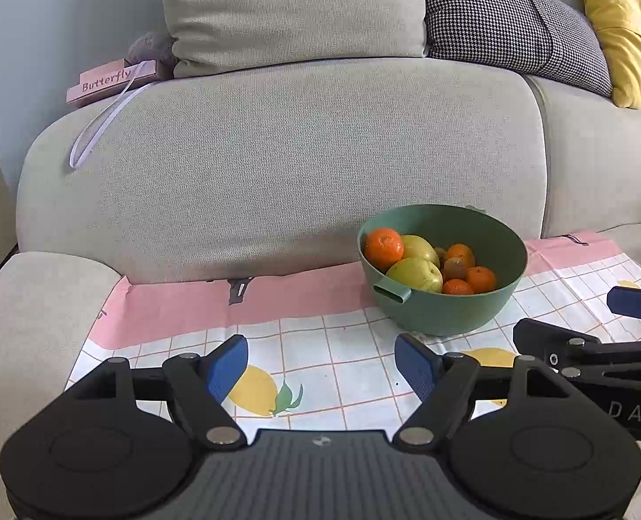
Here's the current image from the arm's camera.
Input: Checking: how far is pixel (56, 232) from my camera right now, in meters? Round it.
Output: 0.42 m or so.
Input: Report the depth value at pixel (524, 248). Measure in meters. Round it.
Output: Approximately 0.31 m.
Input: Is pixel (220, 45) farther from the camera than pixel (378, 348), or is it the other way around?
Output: That's pixel (220, 45).
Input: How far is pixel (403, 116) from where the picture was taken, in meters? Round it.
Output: Close to 0.42 m.
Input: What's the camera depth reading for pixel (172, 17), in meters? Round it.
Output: Maybe 0.37 m.
